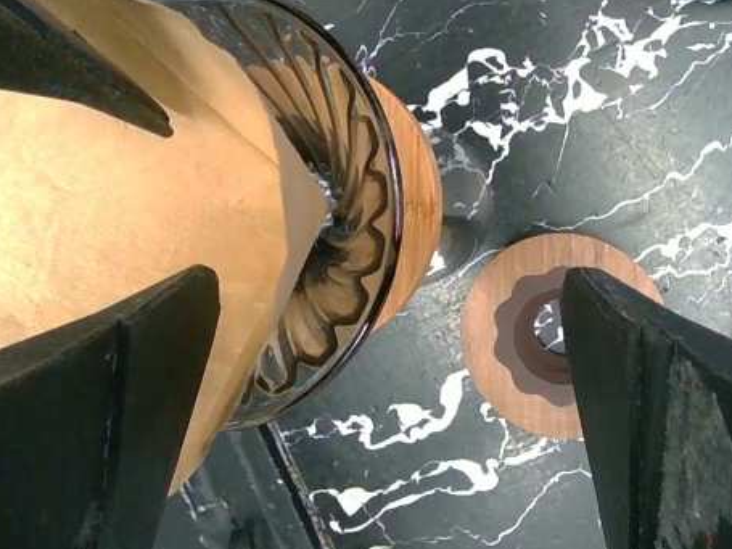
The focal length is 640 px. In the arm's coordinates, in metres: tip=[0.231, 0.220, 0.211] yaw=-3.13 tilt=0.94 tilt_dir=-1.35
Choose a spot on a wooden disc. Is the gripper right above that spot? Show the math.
Wooden disc: pixel (523, 279)
Going straight down, the gripper lands at: (388, 276)
Gap right in the picture ~ 0.017 m
Gap up in the picture ~ -0.013 m
Picture right, in the arm's axes = (cos(yaw), sin(yaw)) = (cos(-3.13), sin(-3.13)) = (-1.000, -0.012)
Picture up, in the arm's axes = (-sin(yaw), cos(yaw)) = (0.012, -1.000)
Move = gap right * picture right + gap up * picture up = 0.017 * (-1.000, -0.012) + (-0.013) * (0.012, -1.000) = (-0.017, 0.013) m
New position = tip + move = (0.231, 0.220) + (-0.017, 0.013) = (0.214, 0.233) m
Distance to move = sqrt((-0.017)**2 + 0.013**2) = 0.021 m
Lined up (within 0.02 m)? 0.021 >= 0.02, so no
